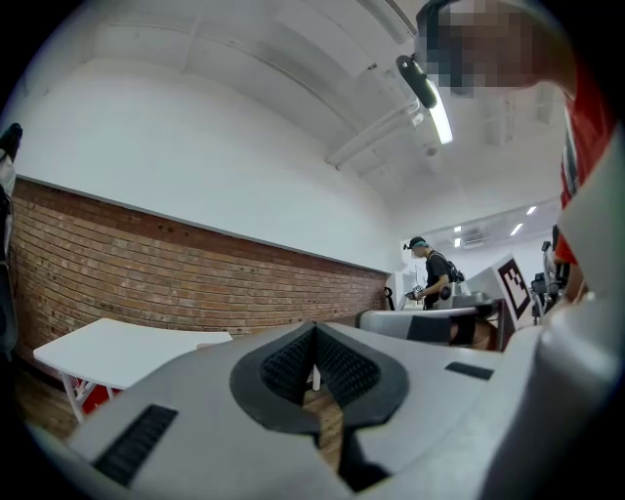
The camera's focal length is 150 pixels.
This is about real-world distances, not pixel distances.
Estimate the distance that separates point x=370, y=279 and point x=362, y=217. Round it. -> 1.0 m
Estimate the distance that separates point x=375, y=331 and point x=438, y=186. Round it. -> 3.6 m
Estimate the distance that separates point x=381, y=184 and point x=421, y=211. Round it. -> 1.0 m
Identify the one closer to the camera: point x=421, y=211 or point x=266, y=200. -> point x=266, y=200
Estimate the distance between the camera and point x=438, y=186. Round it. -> 2.3 m
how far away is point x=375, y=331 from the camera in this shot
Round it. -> 0.1 m
